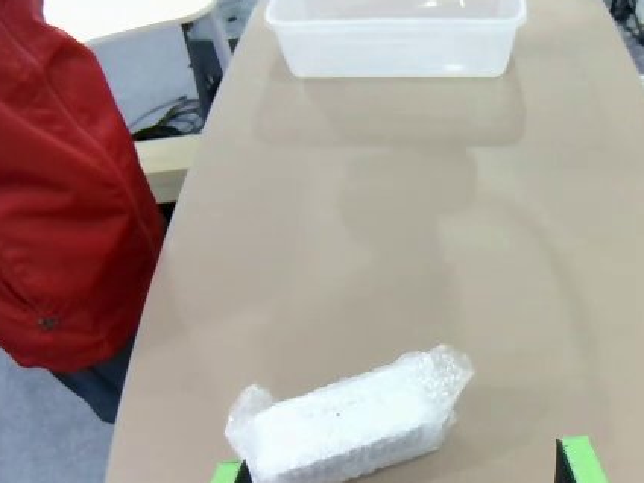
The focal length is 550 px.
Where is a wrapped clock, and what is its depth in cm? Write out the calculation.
Position in the image: (350, 424)
Edge pixels: (239, 455), (472, 372)
Size in the image = √((472 - 239)² + (455 - 372)²) = 247 px
Real size ≈ 17.7 cm
Depth = focal length × real size / size in the image = 550 × 17.7 / 247 = 39.4 cm
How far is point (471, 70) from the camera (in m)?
0.675
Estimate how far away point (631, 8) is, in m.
2.283
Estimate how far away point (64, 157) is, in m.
0.501
